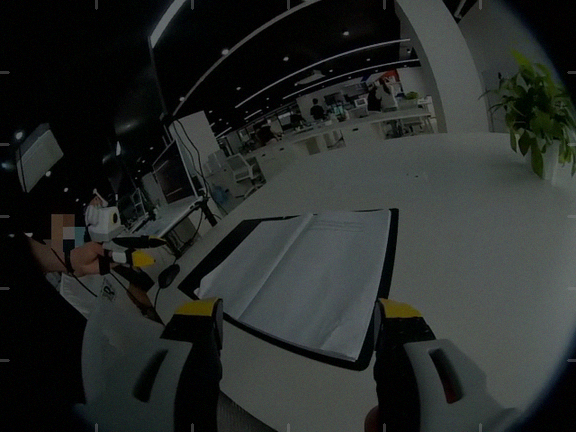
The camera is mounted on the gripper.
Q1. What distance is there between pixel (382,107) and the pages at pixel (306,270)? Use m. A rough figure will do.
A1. 4.68

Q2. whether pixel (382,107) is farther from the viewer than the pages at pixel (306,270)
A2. Yes

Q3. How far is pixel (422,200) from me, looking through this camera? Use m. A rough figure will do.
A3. 0.35

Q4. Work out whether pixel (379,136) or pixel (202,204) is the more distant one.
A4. pixel (379,136)

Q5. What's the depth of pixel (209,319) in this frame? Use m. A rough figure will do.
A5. 0.11

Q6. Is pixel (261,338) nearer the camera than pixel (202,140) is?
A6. Yes

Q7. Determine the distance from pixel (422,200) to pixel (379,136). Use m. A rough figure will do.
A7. 2.57

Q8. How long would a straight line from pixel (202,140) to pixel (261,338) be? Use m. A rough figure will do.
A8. 4.92

